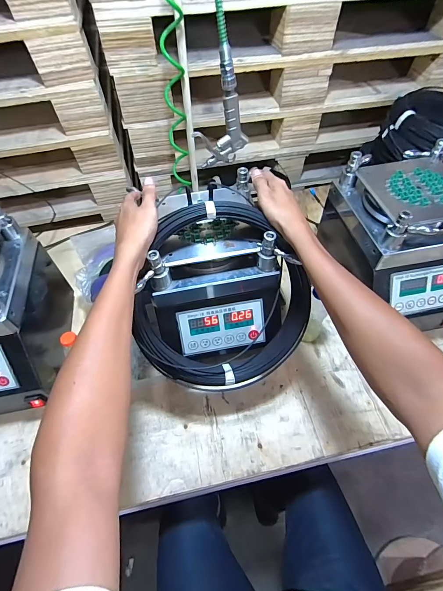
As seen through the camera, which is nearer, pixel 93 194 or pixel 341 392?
pixel 341 392

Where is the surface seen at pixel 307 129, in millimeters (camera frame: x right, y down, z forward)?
(271, -522, 956)

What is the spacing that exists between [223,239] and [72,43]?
62.3 centimetres

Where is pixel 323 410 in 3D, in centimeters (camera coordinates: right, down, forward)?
(20.1, 22.7, 59.8)

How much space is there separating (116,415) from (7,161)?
0.993m

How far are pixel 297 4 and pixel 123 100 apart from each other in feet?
1.550

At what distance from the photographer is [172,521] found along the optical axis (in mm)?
653

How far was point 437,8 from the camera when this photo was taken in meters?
0.842

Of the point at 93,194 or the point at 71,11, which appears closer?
the point at 71,11

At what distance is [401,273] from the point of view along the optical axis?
0.553 metres

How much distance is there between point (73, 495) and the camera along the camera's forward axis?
0.227 metres

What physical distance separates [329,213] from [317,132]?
45.1 centimetres

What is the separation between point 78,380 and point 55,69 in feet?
2.608

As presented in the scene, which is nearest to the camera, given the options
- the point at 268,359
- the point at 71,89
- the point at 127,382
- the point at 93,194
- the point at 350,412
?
the point at 127,382

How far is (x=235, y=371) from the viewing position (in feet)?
1.752

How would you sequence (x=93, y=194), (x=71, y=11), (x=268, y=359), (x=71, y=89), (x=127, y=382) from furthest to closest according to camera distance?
(x=93, y=194) > (x=71, y=89) > (x=71, y=11) > (x=268, y=359) > (x=127, y=382)

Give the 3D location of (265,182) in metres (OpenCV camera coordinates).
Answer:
(0.069, -0.176, 0.474)

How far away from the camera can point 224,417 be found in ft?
1.949

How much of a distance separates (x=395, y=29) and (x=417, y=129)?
42.4cm

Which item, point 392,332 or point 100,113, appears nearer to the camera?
point 392,332

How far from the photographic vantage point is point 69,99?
774 millimetres

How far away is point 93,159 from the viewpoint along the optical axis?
90.9cm

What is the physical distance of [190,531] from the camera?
1.885ft
